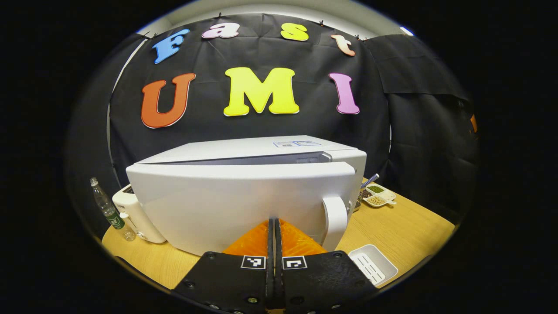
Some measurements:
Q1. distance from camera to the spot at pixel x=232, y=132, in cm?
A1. About 59.9 cm.

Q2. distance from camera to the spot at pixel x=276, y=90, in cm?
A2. About 61.3 cm.

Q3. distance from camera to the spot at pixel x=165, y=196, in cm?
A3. About 11.9 cm.

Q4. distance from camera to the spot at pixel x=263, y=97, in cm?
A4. About 60.5 cm.

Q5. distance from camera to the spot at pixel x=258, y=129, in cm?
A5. About 62.7 cm.

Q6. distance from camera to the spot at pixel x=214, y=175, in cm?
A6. About 12.1 cm.

